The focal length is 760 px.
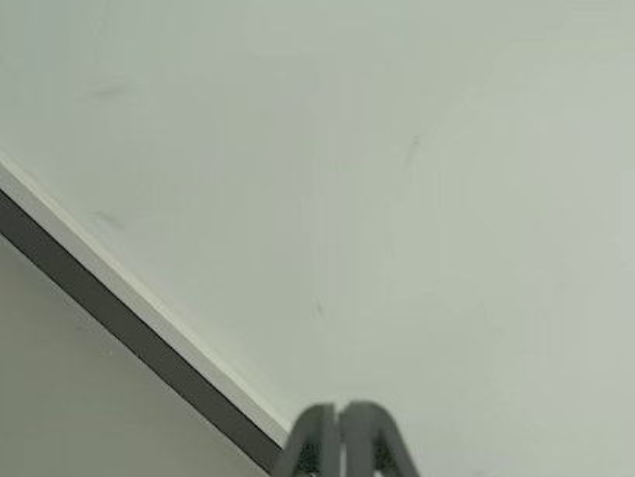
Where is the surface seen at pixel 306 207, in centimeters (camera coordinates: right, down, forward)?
(-0.9, -2.6, 70.6)

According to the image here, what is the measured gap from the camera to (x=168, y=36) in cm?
65.7

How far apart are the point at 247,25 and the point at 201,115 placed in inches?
3.41

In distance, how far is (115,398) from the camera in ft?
2.45

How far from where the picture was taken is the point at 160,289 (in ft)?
2.51

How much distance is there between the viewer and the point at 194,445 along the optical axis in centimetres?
78.9

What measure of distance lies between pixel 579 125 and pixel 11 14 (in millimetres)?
480

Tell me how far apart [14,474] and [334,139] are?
391 mm

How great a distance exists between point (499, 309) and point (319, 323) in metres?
0.18

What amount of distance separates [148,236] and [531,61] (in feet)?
1.24

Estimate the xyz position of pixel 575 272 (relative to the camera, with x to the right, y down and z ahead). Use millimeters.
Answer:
(237, 32, 697)

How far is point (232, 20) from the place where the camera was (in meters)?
0.65

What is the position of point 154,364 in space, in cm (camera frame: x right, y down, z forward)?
(-17.3, 13.5, 79.9)

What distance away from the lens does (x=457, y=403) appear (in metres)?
0.78

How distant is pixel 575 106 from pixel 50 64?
44.1 centimetres

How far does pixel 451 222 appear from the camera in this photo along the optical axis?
694 mm

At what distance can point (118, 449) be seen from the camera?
0.71m

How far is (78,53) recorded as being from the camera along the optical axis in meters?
0.67
